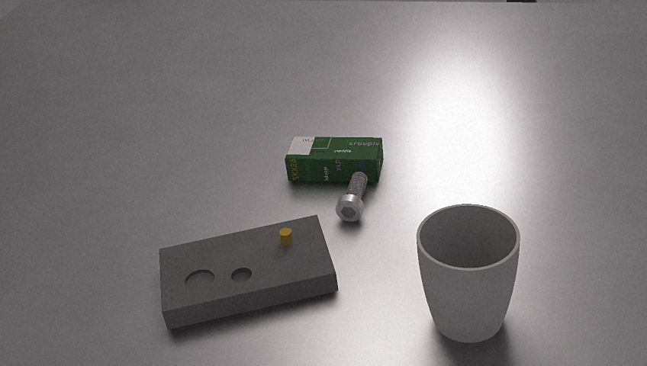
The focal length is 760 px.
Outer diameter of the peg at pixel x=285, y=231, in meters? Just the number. 0.010
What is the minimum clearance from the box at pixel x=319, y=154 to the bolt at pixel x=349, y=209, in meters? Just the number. 0.008
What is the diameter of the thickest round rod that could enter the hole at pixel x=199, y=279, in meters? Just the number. 0.025
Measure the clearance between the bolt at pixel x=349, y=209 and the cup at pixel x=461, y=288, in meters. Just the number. 0.115
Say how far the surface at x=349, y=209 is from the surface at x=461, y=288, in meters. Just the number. 0.191
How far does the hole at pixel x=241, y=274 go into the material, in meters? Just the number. 0.005
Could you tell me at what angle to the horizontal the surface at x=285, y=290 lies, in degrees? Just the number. 90
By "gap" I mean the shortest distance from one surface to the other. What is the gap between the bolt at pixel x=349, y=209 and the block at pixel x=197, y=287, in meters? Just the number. 0.020
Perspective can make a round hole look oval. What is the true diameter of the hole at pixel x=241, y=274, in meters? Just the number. 0.017
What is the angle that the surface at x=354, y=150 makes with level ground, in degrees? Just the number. 0
